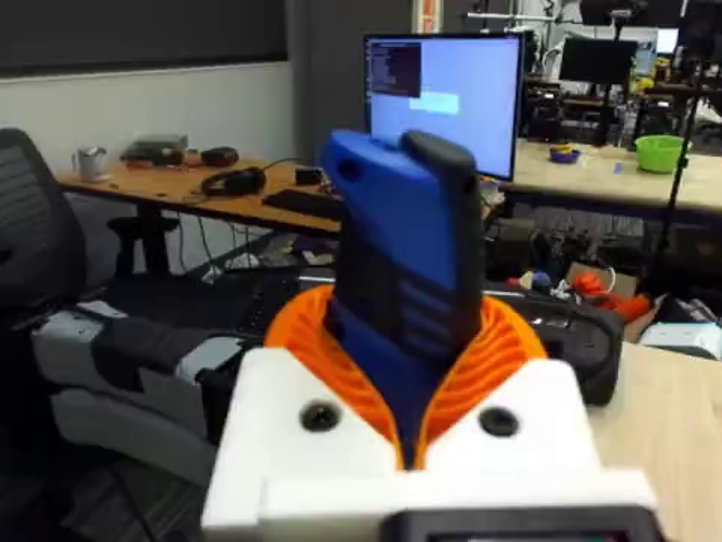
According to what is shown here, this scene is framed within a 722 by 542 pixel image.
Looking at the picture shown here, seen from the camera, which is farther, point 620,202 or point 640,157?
point 640,157

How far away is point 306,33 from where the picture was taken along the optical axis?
9.881 feet

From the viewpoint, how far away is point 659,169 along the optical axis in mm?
2076

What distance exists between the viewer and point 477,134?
1414mm

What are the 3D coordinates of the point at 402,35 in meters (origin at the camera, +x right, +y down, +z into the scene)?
(0.112, -0.633, 1.463)

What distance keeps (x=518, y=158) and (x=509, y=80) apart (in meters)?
0.943

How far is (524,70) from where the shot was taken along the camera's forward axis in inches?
49.89

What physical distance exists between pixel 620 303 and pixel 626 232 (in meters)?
2.197

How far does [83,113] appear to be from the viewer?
203.3cm

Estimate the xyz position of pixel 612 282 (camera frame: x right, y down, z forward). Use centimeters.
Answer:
(52.5, 2.3, 111.9)

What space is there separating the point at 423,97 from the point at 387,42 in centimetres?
18.6

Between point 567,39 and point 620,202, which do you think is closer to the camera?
point 620,202

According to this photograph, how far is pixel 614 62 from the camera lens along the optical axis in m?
3.874

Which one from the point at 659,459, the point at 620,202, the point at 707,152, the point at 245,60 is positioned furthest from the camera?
the point at 707,152

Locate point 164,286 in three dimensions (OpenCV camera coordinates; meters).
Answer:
(-0.627, 0.050, 1.802)

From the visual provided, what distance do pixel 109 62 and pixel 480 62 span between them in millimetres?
1475

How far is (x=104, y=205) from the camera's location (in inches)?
84.66

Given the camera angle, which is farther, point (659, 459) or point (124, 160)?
point (124, 160)

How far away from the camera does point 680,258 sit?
214.2cm

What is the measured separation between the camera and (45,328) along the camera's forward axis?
1.495 ft

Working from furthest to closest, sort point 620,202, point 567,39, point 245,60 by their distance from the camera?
point 567,39 → point 245,60 → point 620,202

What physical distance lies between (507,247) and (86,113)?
1.721 m
